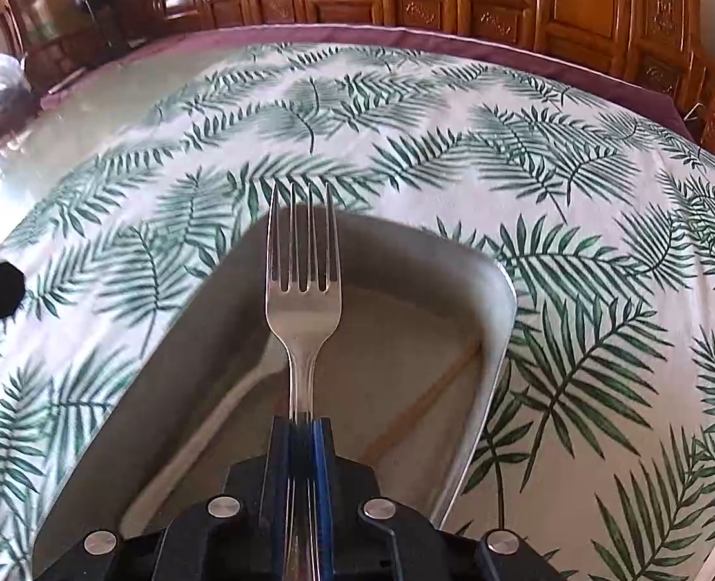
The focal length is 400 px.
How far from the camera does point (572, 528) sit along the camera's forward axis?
13.6cm

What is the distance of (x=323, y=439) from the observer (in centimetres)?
10.4

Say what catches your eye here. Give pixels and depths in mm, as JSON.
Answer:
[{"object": "silver fork", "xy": [302, 277], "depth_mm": 150}, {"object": "metal tray", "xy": [492, 310], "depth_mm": 166}]

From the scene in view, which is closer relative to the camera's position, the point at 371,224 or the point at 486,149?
the point at 371,224

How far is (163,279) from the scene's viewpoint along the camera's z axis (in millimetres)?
235

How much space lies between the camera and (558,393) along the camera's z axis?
178mm

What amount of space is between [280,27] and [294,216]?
1.232m

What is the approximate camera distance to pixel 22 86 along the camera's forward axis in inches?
40.80

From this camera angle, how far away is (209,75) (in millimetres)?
489

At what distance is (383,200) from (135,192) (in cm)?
21.5

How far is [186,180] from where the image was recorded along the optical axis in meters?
0.306

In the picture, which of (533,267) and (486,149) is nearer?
(533,267)

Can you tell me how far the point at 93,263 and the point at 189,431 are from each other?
177 mm

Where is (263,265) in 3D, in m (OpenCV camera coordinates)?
(-0.045, -0.012, 0.186)

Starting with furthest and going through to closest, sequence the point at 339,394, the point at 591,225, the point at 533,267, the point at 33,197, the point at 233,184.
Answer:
1. the point at 33,197
2. the point at 233,184
3. the point at 591,225
4. the point at 533,267
5. the point at 339,394

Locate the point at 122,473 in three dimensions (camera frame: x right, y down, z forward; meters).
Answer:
(-0.093, 0.073, 0.127)

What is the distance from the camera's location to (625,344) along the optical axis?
19.3 centimetres

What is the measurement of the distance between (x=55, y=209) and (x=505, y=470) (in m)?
0.431
